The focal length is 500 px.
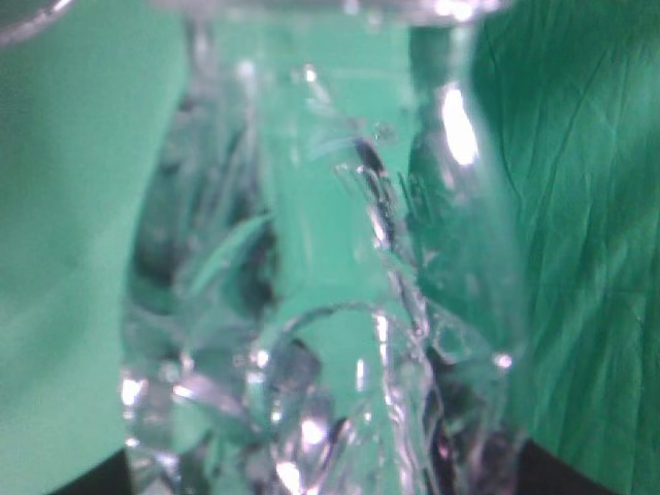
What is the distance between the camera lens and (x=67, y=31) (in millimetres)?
172

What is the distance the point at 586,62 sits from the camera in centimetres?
40.4

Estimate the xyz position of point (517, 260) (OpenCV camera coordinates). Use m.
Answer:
(0.145, 0.024, 0.397)

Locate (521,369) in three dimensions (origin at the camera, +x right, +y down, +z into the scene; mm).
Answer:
(141, 105, 381)

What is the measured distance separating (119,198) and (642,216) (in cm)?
35.3

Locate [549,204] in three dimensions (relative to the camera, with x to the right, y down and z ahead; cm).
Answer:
(16.9, -1.9, 39.6)

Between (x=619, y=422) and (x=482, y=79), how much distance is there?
0.28 m

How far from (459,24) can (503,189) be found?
5.97 inches

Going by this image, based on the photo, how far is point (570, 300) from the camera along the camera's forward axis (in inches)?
14.86

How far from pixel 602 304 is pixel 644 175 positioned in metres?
0.10

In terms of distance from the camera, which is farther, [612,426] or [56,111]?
[612,426]

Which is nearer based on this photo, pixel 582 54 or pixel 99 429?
pixel 99 429

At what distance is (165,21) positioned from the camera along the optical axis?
0.681 feet

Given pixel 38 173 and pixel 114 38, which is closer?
pixel 38 173

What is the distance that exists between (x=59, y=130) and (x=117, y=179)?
2.7 cm

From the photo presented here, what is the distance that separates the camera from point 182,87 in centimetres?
21.9

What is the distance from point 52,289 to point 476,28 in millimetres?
405

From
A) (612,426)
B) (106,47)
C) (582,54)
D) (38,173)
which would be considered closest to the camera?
(38,173)

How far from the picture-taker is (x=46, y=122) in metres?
0.17

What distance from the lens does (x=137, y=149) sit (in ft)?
0.65

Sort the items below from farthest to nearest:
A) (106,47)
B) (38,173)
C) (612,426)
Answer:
(612,426), (106,47), (38,173)

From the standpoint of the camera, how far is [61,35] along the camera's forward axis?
170 millimetres

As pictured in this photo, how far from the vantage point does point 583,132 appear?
0.40 m
